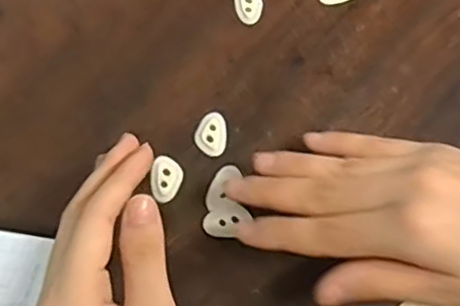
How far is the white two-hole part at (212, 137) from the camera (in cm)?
34.4
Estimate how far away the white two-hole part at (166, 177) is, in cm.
33.2
